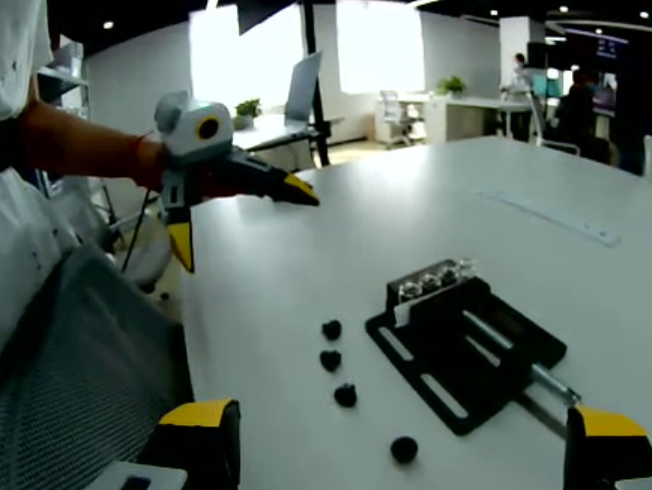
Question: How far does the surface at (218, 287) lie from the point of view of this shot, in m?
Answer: 0.422 m.

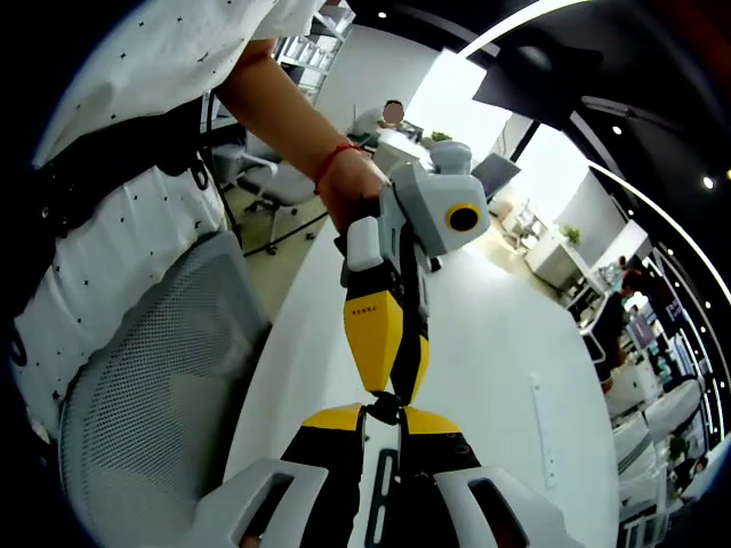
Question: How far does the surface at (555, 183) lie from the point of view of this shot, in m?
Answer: 3.576 m.

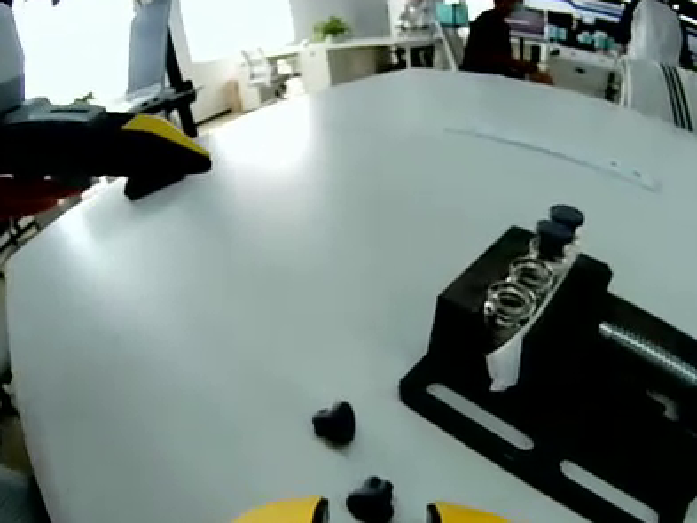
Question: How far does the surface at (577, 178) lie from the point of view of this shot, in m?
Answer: 0.349 m.

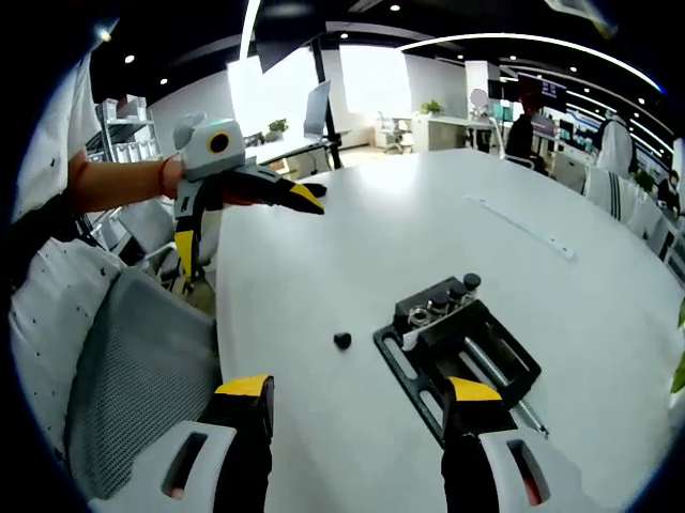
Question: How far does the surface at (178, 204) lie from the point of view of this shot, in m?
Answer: 0.174 m.

